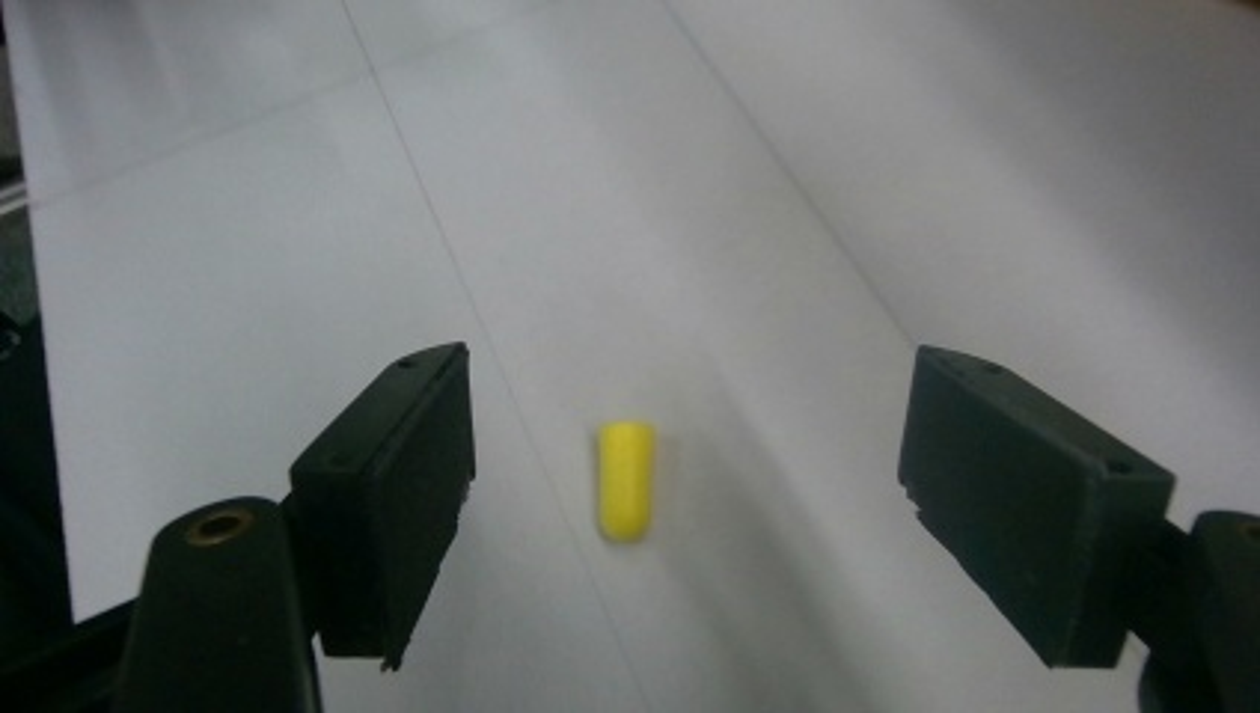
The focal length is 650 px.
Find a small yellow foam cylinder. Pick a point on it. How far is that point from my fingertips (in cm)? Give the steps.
Where the fingertips would meet: pixel (680, 393), depth ≈ 11.2 cm
Small yellow foam cylinder: pixel (625, 479), depth ≈ 13.7 cm
Ahead = object depth − fingertip depth = 13.7 − 11.2 = 2.5 cm
Right of the fingertips ≈ -1.0 cm
Down from the fingertips ≈ 2.0 cm
Total distance = √(ahead² + right² + down²) = √(2.5² + (-1.0)² + 2.0²) = 3.4 cm
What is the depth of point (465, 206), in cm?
18.0
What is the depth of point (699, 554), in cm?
14.2
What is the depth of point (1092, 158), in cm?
17.3
